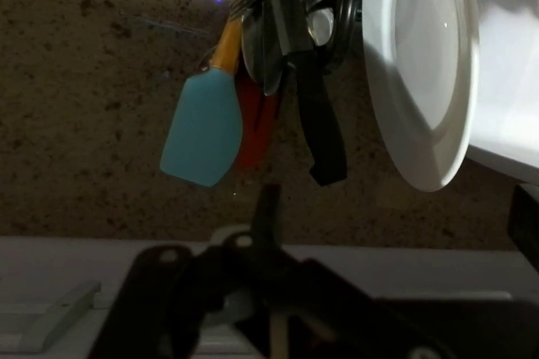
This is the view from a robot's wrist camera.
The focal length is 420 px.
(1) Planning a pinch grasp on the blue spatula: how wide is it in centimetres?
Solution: approximately 5 centimetres
